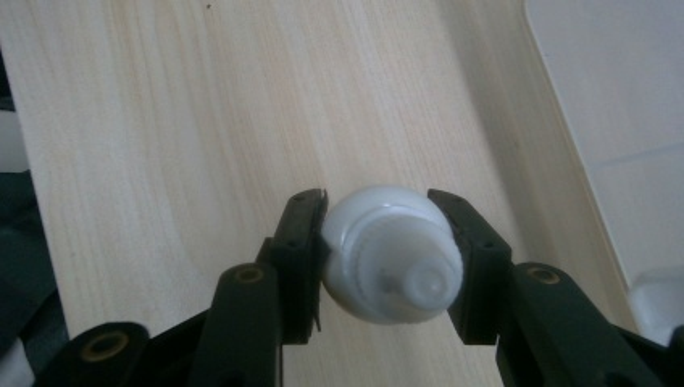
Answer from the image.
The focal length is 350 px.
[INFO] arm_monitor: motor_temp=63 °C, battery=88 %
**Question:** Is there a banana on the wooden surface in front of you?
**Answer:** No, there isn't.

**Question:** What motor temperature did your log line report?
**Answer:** 63 °C

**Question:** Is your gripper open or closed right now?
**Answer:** My gripper is closed around a white object.

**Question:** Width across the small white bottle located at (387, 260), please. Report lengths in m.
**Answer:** roughly 0.029 meters

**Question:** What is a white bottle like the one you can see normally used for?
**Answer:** Holding and dispensing liquid

